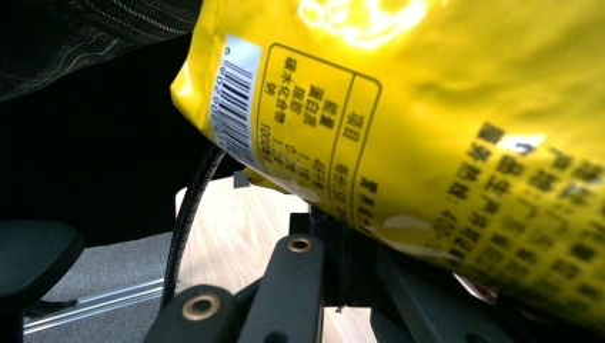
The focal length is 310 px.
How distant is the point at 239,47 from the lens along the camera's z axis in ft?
0.209

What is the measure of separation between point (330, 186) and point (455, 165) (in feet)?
0.078

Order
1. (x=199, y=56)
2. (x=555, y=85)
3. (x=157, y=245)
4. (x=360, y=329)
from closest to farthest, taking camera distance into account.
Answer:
(x=555, y=85), (x=199, y=56), (x=360, y=329), (x=157, y=245)

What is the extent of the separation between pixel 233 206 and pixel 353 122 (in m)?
0.334

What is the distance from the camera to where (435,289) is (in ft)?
0.200

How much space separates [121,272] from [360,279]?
1.377 metres

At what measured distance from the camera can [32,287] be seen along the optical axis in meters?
0.226

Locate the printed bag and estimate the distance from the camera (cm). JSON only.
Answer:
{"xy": [428, 107], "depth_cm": 4.9}

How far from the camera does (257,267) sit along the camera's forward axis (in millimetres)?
279

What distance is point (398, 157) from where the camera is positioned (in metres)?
0.052

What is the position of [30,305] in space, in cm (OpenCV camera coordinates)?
(-20.4, 10.0, 23.2)

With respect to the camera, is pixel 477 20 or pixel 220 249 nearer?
pixel 477 20

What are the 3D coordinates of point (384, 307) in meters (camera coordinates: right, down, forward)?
(0.020, 0.033, 0.076)

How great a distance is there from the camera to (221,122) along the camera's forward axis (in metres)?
0.071

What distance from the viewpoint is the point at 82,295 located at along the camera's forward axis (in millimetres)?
1108

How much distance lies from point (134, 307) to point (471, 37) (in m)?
1.258

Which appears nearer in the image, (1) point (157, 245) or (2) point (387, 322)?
(2) point (387, 322)

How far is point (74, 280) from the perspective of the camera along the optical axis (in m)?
1.173
